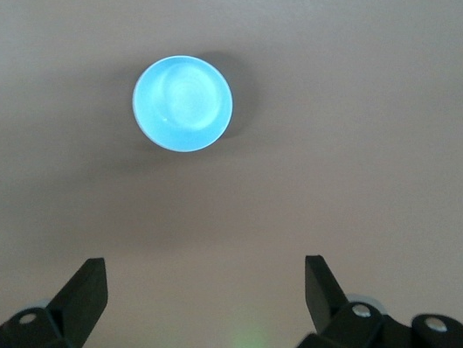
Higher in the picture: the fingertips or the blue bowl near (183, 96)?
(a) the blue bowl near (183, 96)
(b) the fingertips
a
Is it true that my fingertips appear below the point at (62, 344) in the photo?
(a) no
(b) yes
a
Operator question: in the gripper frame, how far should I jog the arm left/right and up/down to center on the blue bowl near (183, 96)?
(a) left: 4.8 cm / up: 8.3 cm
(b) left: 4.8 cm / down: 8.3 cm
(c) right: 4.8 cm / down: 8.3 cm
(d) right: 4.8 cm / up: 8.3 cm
a
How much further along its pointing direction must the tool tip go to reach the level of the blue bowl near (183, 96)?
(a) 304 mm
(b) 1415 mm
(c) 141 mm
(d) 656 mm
a
